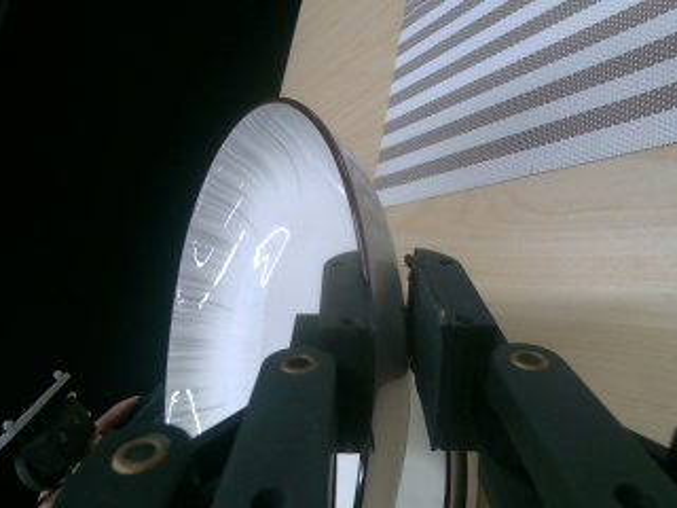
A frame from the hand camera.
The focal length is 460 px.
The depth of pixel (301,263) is 19 centimetres.
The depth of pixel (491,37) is 27 centimetres.
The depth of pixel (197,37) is 130 centimetres.
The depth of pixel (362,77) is 40 centimetres.
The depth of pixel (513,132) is 24 centimetres.
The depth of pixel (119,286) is 124 centimetres.
